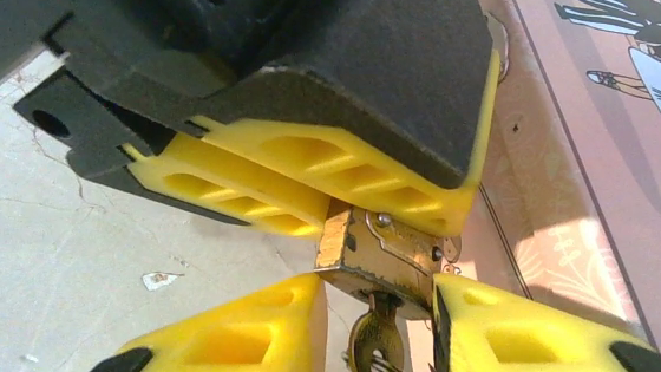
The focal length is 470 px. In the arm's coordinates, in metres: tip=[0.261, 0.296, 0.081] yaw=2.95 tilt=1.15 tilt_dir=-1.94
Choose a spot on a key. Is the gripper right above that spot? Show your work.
Key: pixel (378, 352)
Where the gripper would land: (379, 298)
Gap right in the image ≈ 0.001 m
Gap up in the image ≈ -0.010 m
Image right, in the arm's axes = (cos(yaw), sin(yaw)) = (cos(2.95), sin(2.95)) = (-0.982, 0.190)
Image up, in the arm's axes = (-sin(yaw), cos(yaw)) = (-0.190, -0.982)
Move = gap right · image right + gap up · image up = 0.001 · (-0.982, 0.190) + (-0.010) · (-0.190, -0.982) = (0.001, 0.010) m
Goal = tip + move = (0.261, 0.296) + (0.001, 0.010) = (0.262, 0.306) m
Distance to move = √(0.001² + 0.010²) = 0.010 m
Lined up (within 0.02 m)? 0.010 < 0.02, so yes
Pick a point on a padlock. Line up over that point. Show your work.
Padlock: pixel (384, 252)
Where the gripper would land: (379, 298)
Gap right in the image ≈ -0.002 m
Gap up in the image ≈ 0.006 m
Image right, in the arm's axes = (cos(yaw), sin(yaw)) = (cos(2.95), sin(2.95)) = (-0.982, 0.190)
Image up, in the arm's axes = (-sin(yaw), cos(yaw)) = (-0.190, -0.982)
Move = gap right · image right + gap up · image up = -0.002 · (-0.982, 0.190) + 0.006 · (-0.190, -0.982) = (0.001, -0.006) m
Goal = tip + move = (0.261, 0.296) + (0.001, -0.006) = (0.262, 0.290) m
Distance to move = √(0.001² + (-0.006)²) = 0.006 m
Already lined up (within 0.02 m)? 0.006 < 0.02, so yes
